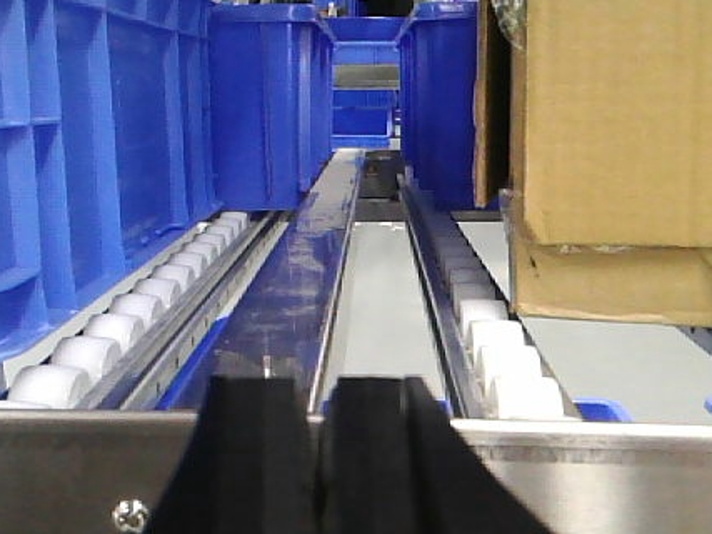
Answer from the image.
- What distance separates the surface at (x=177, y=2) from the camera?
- 52.2 cm.
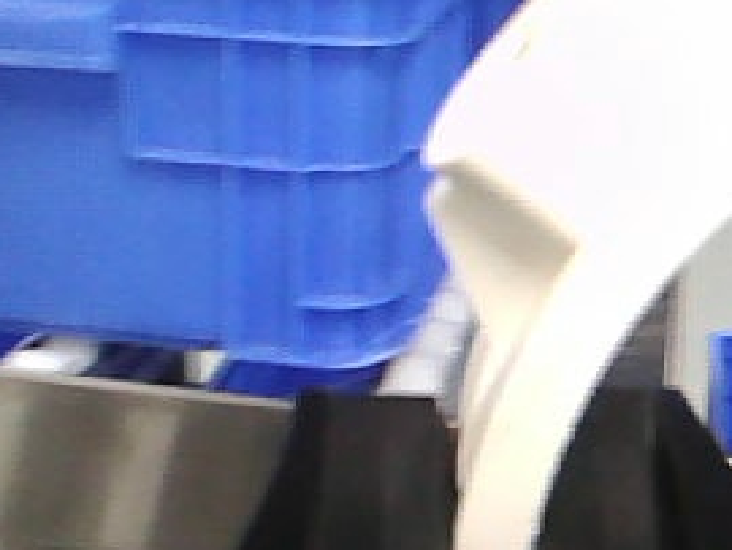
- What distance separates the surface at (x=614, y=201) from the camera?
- 10.0 cm.
